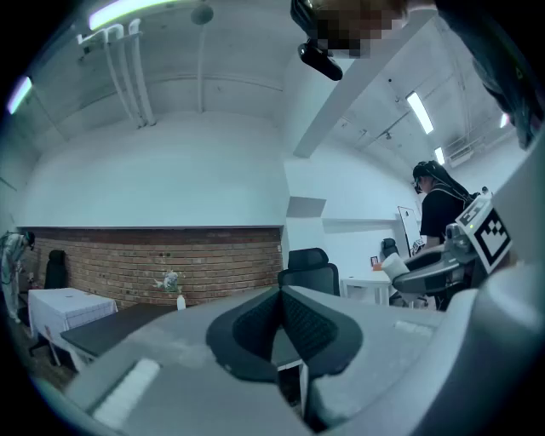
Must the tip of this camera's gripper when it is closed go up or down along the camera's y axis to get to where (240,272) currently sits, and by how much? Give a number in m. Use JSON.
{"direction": "down", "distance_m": 0.408}

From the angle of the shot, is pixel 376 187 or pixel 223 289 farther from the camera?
pixel 376 187

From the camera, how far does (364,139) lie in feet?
6.274

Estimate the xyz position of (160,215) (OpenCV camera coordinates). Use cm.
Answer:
(-92.4, -4.0, 83.5)

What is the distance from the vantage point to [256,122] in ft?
4.856

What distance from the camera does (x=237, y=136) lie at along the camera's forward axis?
1.299m

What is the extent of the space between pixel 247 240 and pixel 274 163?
2.873ft

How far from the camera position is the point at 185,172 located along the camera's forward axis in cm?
99.5

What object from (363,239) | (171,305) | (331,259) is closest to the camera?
(171,305)

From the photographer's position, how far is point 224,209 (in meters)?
1.026

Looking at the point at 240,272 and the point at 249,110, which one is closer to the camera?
the point at 240,272

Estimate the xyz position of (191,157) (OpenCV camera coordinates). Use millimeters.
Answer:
(-817, -605, 1051)

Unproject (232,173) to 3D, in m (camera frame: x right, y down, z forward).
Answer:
(-0.400, -0.443, 1.146)

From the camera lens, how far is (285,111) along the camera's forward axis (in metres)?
1.254

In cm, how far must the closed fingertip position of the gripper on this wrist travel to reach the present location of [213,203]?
105.6

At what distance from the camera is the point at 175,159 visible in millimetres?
994

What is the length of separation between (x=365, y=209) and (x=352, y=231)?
16.49 inches

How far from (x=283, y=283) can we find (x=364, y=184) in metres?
1.975

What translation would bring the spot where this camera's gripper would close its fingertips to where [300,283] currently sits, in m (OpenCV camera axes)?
(0.181, 0.425, 0.792)

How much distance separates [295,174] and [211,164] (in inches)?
31.70

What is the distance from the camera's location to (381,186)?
201.9cm

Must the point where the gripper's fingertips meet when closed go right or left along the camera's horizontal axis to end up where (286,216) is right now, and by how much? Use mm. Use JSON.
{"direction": "right", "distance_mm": 95}

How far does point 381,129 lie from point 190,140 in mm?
3016

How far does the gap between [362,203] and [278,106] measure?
179.1 cm

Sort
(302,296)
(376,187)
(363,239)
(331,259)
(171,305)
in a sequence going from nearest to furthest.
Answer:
(302,296) → (171,305) → (331,259) → (363,239) → (376,187)

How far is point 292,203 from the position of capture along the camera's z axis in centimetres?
110.1
